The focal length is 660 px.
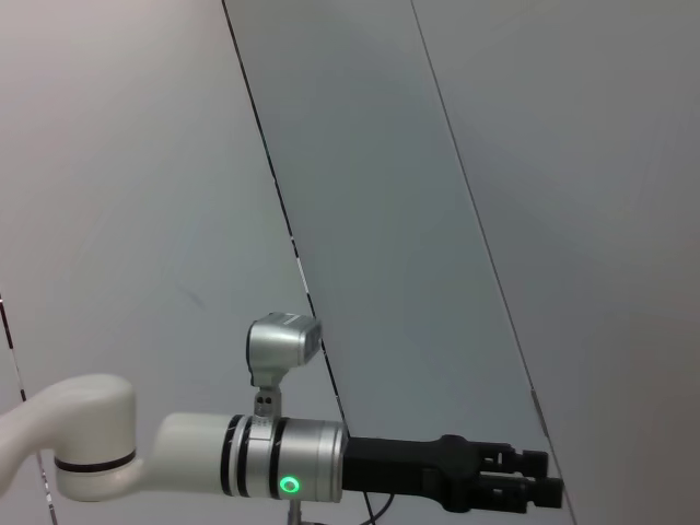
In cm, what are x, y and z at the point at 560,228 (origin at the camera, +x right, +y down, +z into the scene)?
(18.0, -3.2, 58.9)

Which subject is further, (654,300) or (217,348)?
(217,348)

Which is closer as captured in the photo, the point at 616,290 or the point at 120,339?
the point at 616,290

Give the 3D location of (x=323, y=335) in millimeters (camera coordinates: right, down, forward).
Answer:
(-52, 109, 1015)

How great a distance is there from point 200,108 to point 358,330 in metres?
0.40

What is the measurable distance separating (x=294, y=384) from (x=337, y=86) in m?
0.43

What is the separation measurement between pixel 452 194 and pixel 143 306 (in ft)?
1.51

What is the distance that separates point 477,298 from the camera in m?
0.70

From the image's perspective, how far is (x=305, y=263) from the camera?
101.4cm

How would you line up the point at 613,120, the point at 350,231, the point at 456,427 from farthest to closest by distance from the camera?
the point at 350,231, the point at 456,427, the point at 613,120

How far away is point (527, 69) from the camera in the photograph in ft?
1.93

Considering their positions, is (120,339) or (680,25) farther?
(120,339)

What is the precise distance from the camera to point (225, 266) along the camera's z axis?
96.5 cm

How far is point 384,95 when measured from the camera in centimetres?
76.2

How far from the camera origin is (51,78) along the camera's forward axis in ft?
2.95

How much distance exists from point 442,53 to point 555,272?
0.25 meters

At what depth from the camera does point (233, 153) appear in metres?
1.00

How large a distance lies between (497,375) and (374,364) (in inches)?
9.45

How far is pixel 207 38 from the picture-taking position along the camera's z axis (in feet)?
3.30

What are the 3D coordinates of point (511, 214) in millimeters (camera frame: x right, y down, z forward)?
(148, -47, 637)

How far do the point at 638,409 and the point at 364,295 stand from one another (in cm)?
40.8

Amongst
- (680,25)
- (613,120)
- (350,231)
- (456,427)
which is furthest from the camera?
(350,231)

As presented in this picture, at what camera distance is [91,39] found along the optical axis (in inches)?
36.60
